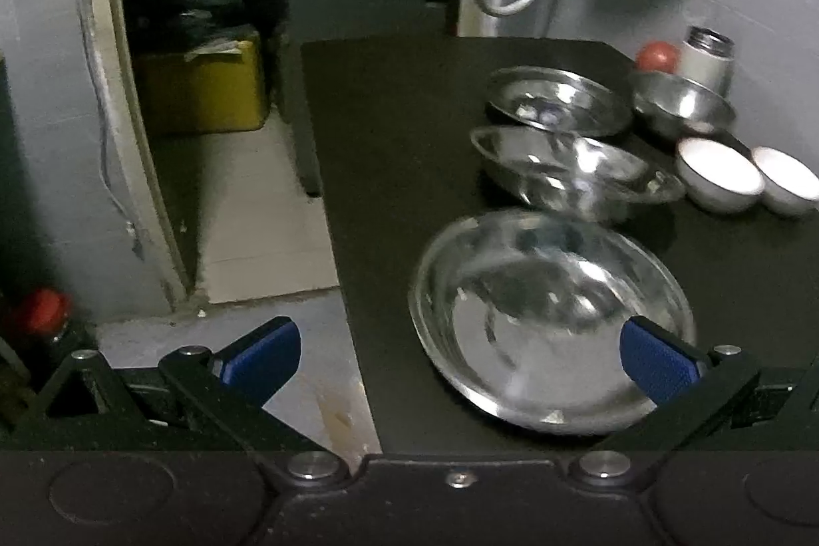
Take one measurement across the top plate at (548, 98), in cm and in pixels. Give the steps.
Actual span ~ 16.0 cm
Edge pixels: (487, 87), (631, 115)
Span in the image = sqrt((631 - 487)**2 + (115 - 87)**2) = 147 px
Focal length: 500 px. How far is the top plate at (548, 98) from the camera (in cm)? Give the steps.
Depth = focal length * actual span / span in the image = 500 * 16.0 / 147 = 54.4 cm
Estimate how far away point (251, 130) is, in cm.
185.1
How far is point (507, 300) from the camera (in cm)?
30.2
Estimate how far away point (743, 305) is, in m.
0.33
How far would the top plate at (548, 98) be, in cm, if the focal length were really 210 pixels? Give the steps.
Depth = focal length * actual span / span in the image = 210 * 16.0 / 147 = 22.9 cm
